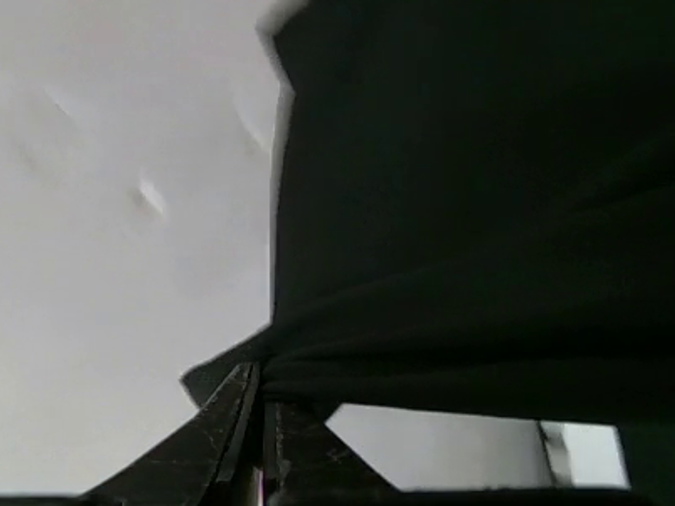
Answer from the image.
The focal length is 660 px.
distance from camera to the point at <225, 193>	11 inches.
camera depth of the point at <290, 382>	5 inches.
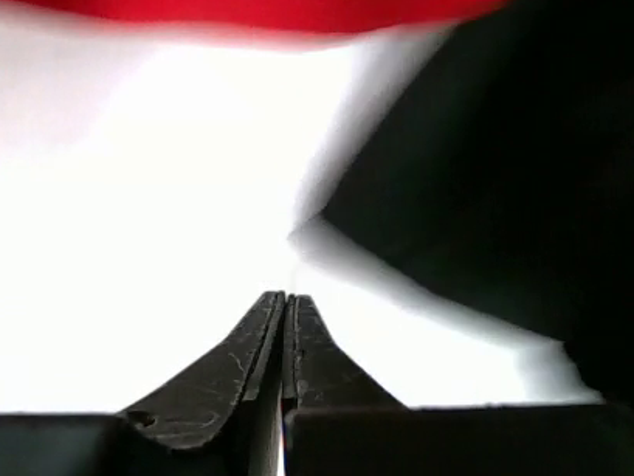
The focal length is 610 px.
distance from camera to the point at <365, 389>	3 inches.
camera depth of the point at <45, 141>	6 inches.
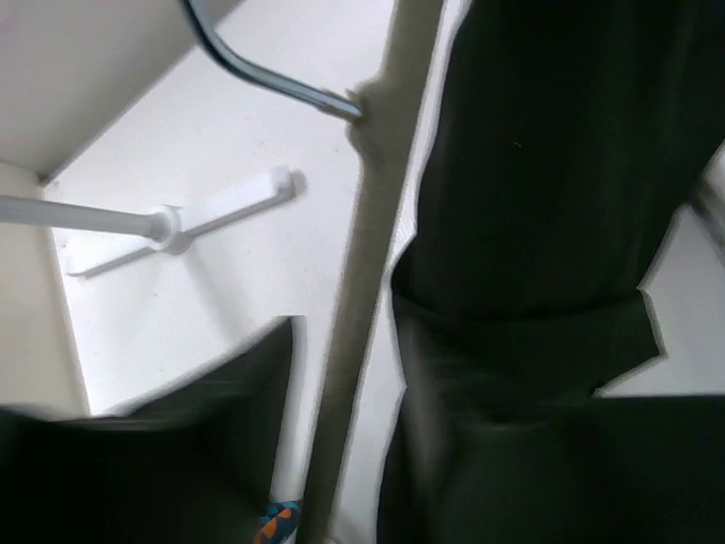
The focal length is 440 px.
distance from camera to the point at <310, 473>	4 inches.
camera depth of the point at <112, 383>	23 inches.
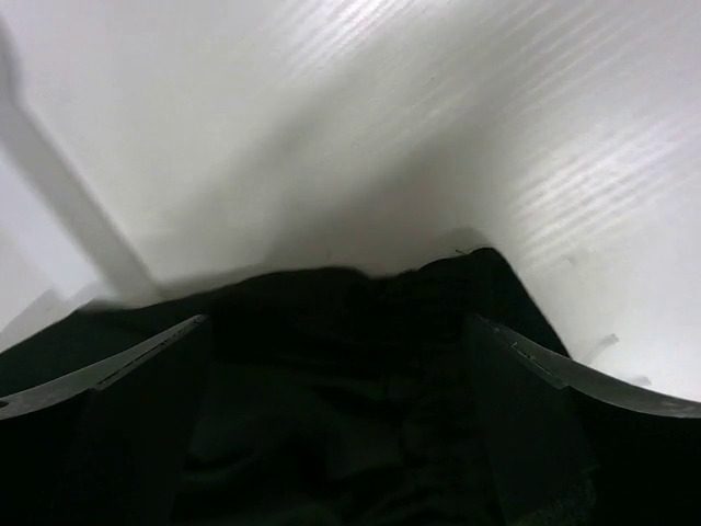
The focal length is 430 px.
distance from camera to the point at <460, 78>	5 inches.
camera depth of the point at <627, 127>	5 inches.
